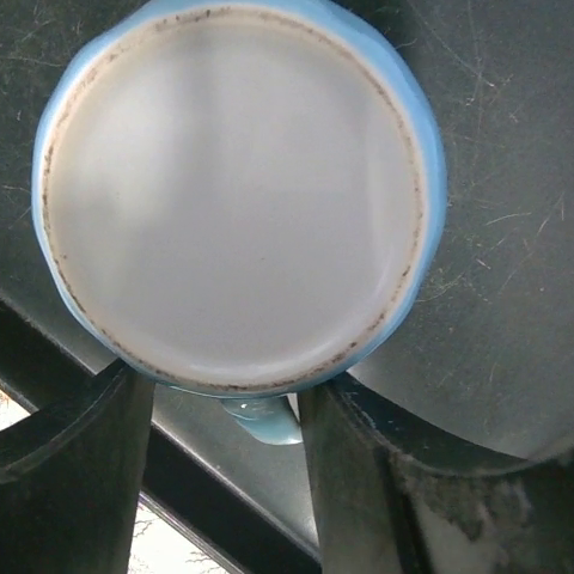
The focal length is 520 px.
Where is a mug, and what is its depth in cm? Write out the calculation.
Location: (229, 193)
Edges: (57, 83), (417, 291)
Apparent size = √((417 - 57)² + (291 - 83)²) = 416 px
True size ≈ 7.5 cm
Depth = focal length × true size / apparent size = 520 × 7.5 / 416 = 9.4 cm
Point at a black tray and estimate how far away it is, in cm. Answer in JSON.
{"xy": [551, 179], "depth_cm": 16.8}
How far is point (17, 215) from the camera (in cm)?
19.4
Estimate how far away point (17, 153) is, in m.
0.19
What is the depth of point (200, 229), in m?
0.10
